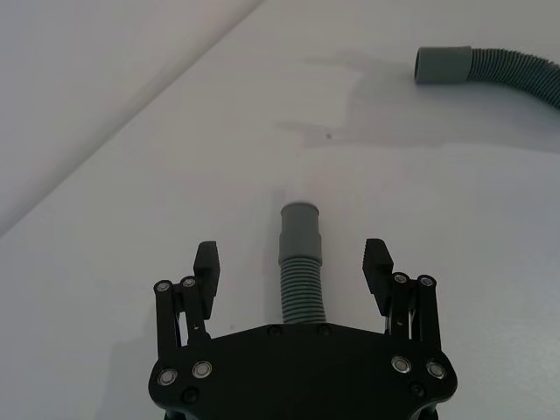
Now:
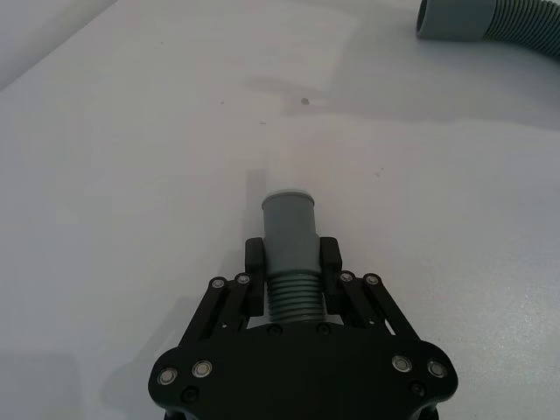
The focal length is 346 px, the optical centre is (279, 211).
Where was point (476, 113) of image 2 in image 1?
[462, 138]
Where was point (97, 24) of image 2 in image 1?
[166, 88]
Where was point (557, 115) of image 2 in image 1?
[530, 136]
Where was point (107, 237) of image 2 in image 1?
[181, 239]
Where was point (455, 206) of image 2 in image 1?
[445, 209]
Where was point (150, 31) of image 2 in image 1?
[205, 90]
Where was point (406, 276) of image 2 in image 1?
[405, 261]
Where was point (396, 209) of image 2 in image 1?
[397, 213]
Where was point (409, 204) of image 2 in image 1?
[407, 209]
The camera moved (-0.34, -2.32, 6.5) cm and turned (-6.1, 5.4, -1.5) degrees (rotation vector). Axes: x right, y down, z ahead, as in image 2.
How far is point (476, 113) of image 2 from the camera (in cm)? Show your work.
Same point in image 1: (462, 138)
Lens distortion: small
Corrected for the turn = (462, 138) rotated by (6.1, -5.4, 1.5) degrees = (429, 107)
Shift in x = 429 - 476 = -47 px
Pixels from centre = 429 - 279 = 150 px
Depth = (focal length · move right - pixels from centre · move ahead) / shift = (346 · (-0.34) - 150 · 6.5) / (-47) = (-117.64 - 975) / (-47) = -1092.64 / (-47) = 23.2 cm
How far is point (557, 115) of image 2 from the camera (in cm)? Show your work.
Same point in image 1: (530, 136)
Lens distortion: small
Corrected for the turn = (530, 136) rotated by (6.1, -5.4, 1.5) degrees = (491, 108)
Shift in x = 491 - 557 = -66 px
Pixels from centre = 491 - 279 = 212 px
Depth = (focal length · move right - pixels from centre · move ahead) / shift = (346 · (-0.34) - 212 · 6.5) / (-66) = (-117.64 - 1378) / (-66) = -1495.64 / (-66) = 22.7 cm
